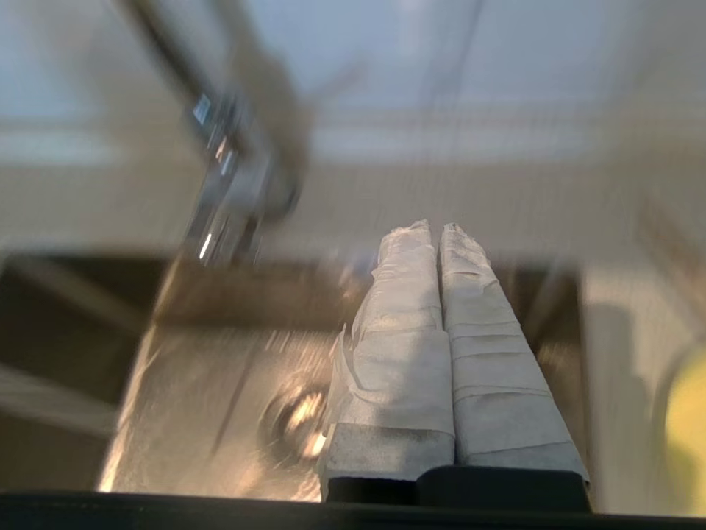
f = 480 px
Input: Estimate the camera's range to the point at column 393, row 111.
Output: approx. 0.33 m
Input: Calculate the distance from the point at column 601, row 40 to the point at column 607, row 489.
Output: approx. 0.26 m
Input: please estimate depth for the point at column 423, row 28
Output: approx. 0.27 m
